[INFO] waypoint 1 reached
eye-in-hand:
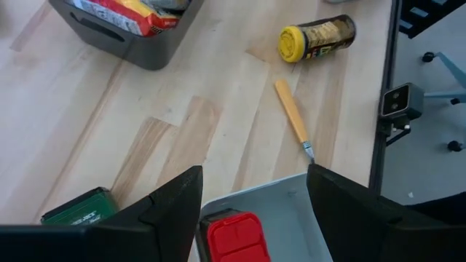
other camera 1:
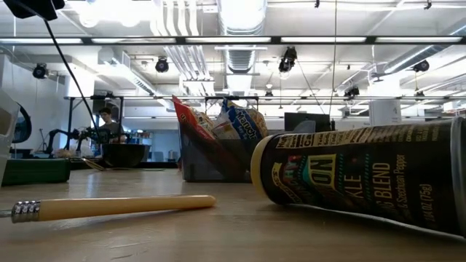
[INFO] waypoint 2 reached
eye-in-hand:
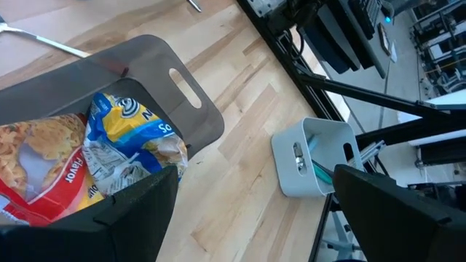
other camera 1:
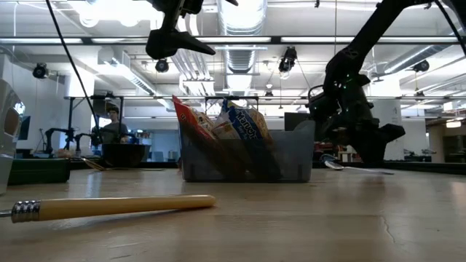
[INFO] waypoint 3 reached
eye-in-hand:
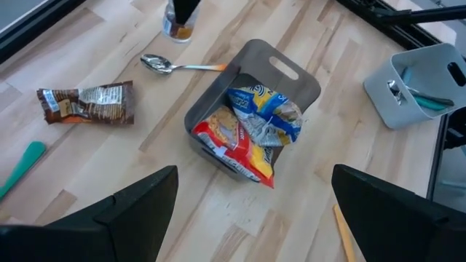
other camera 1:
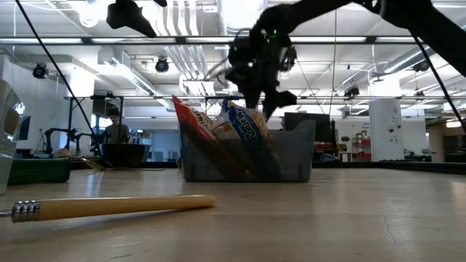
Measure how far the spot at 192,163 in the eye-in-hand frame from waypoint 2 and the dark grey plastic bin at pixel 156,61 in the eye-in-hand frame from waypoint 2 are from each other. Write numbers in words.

one hundred forty-four millimetres

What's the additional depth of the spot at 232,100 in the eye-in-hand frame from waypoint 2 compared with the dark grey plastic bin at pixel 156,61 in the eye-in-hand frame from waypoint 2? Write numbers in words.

one hundred forty-six millimetres

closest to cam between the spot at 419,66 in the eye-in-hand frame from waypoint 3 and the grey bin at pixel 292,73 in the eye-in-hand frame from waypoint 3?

the grey bin at pixel 292,73 in the eye-in-hand frame from waypoint 3

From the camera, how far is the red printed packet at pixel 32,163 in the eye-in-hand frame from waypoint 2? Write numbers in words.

one hundred forty-seven millimetres

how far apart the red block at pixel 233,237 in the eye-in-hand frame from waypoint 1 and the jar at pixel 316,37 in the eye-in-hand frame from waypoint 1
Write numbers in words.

two hundred seventy-six millimetres

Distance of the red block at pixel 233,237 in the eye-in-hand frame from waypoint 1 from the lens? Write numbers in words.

one hundred ninety-six millimetres

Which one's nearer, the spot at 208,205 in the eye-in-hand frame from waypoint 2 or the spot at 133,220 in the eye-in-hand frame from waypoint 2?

the spot at 133,220 in the eye-in-hand frame from waypoint 2

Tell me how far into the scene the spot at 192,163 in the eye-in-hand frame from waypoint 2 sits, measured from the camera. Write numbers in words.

three hundred thirty-six millimetres

